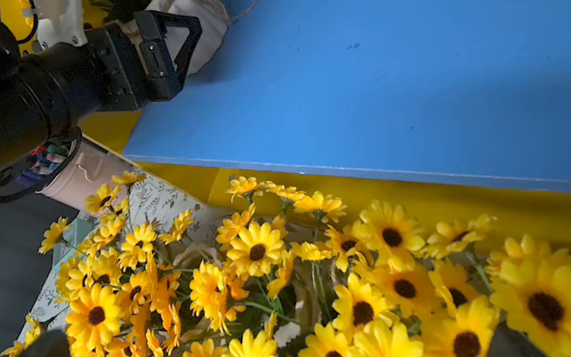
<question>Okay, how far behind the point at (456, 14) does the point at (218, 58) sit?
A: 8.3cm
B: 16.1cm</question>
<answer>B</answer>
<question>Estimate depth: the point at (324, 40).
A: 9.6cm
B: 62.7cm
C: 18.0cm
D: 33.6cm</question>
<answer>D</answer>
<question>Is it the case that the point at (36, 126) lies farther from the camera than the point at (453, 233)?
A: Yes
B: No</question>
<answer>A</answer>
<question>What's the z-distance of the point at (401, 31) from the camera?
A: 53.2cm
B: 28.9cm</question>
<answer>B</answer>
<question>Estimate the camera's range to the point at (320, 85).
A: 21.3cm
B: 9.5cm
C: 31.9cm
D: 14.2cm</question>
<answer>C</answer>
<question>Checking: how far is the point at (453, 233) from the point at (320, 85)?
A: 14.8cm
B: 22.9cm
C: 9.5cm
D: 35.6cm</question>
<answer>A</answer>
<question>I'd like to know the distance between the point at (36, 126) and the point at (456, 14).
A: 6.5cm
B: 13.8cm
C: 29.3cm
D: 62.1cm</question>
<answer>C</answer>
